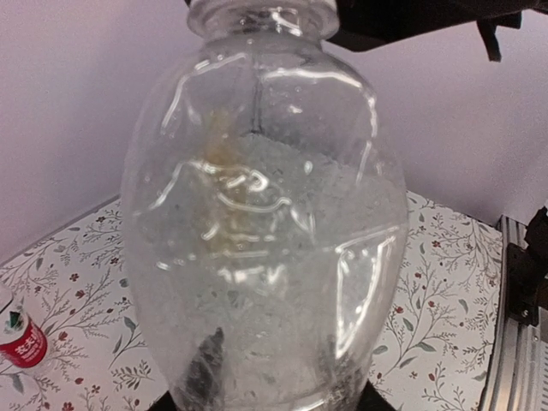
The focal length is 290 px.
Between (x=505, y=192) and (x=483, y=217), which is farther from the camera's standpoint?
(x=483, y=217)

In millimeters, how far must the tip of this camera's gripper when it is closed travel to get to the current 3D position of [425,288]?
386

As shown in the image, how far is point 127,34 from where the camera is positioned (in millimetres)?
452

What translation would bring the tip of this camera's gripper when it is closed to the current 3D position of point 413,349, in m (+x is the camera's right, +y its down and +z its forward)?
(0.181, 0.136, 0.215)

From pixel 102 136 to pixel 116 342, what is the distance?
0.389 metres

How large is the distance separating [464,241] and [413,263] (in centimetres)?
14.4

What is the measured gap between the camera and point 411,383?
0.272 metres

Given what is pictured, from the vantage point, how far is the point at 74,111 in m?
0.434

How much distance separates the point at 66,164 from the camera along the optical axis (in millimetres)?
458

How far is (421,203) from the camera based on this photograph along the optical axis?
0.575 m

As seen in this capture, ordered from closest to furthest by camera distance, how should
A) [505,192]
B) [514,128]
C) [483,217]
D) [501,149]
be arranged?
[514,128], [501,149], [505,192], [483,217]

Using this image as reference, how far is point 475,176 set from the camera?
21.69 inches

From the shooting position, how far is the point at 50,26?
1.073ft

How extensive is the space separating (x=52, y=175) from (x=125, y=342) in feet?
1.139

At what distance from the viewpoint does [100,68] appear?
440 mm

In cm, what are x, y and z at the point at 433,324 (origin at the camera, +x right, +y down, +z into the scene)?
(22.5, 17.0, 33.7)

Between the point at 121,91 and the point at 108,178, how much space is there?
183 mm

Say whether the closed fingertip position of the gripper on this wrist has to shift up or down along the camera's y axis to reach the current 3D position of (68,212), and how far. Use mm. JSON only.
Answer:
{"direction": "up", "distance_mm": 30}

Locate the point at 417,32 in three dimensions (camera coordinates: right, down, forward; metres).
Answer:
(0.055, -0.064, 0.088)

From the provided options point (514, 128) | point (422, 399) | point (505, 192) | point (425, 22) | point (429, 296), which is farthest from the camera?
point (505, 192)

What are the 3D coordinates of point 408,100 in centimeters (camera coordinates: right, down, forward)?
(30.0, -22.0, 56.2)

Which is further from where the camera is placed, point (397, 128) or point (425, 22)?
point (397, 128)

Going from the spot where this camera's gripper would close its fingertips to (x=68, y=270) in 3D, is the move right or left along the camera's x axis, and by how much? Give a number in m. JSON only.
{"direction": "left", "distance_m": 0.332}

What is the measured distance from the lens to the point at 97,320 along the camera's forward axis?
1.067ft

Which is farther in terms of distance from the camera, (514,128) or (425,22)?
(514,128)

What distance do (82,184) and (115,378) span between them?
39.2 centimetres

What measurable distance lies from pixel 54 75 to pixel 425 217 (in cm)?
74.6
